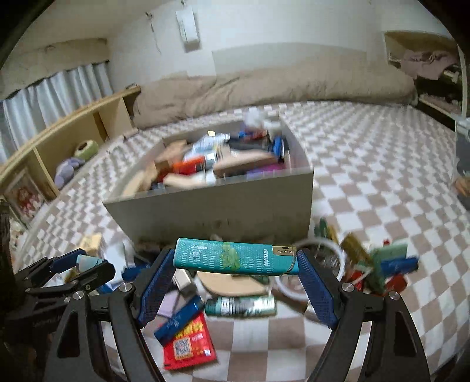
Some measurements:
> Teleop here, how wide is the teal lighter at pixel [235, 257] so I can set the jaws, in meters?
0.021
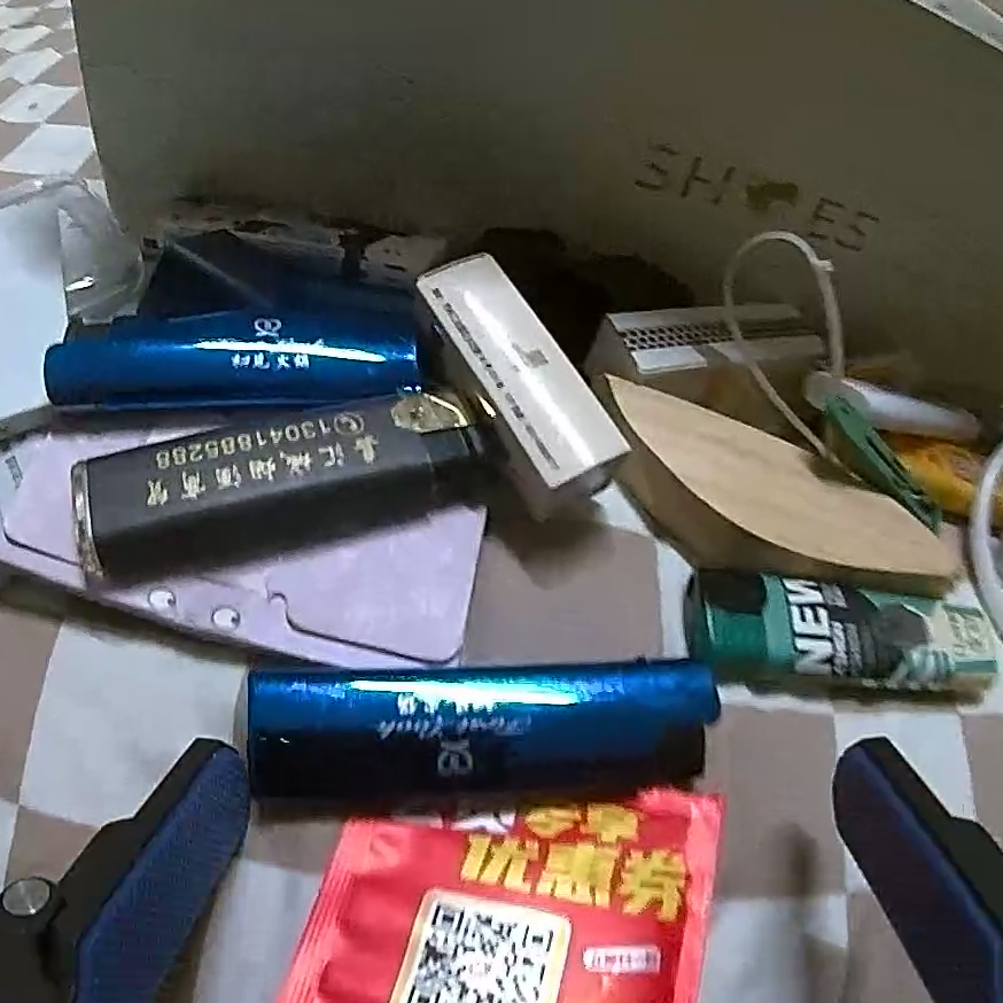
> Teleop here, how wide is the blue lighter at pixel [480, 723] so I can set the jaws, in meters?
0.022
